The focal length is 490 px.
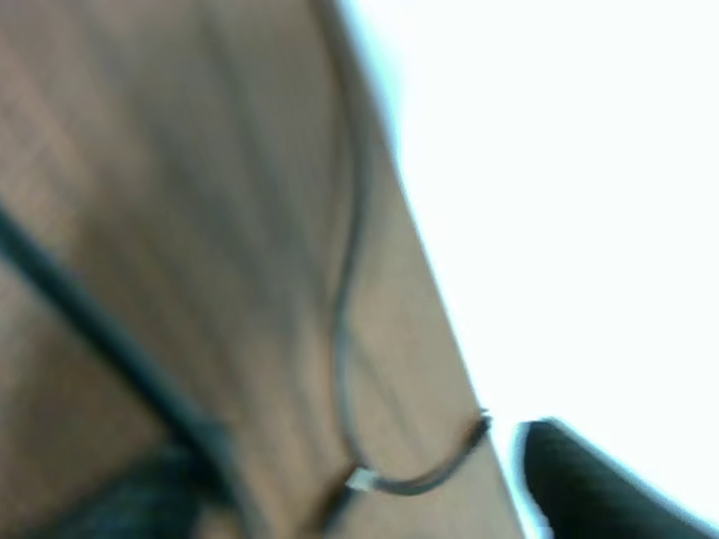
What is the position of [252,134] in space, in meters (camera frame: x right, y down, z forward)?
(-0.046, -0.058, 0.210)

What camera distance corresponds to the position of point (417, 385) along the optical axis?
0.942ft

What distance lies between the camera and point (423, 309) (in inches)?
11.39

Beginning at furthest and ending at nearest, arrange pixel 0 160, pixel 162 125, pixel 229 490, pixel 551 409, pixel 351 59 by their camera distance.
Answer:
pixel 551 409
pixel 351 59
pixel 229 490
pixel 162 125
pixel 0 160

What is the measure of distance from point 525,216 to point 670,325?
0.298ft

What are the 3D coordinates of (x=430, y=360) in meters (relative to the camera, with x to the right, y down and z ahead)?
(0.043, 0.055, 0.294)

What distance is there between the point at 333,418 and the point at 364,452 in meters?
0.032

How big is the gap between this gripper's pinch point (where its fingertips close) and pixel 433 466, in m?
0.225

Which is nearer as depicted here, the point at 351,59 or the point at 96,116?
the point at 96,116

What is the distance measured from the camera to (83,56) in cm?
16.6

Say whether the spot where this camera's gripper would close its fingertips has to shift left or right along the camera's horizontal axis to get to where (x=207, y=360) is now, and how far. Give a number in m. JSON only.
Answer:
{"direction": "left", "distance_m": 0.063}

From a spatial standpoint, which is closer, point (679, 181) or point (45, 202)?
point (45, 202)

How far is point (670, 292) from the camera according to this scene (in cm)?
23.1

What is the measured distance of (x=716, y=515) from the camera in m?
0.275

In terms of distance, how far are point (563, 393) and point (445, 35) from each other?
0.221 m

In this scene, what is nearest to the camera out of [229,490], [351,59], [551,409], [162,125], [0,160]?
[0,160]

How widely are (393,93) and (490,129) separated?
0.189ft

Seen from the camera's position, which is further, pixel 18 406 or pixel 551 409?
pixel 551 409

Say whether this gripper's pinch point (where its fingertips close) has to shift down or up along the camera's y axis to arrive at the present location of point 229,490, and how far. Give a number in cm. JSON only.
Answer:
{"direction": "down", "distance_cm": 5.9}

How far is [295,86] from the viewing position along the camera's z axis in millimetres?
225

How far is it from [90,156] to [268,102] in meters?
0.078

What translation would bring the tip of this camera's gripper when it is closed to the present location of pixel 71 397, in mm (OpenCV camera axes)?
(-99, 9, 70)

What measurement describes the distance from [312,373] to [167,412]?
0.227 feet

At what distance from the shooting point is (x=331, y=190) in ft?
0.790

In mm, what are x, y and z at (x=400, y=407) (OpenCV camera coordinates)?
(24, 79, 277)

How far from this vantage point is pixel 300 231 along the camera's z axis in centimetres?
22.8

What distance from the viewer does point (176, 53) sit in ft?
0.614
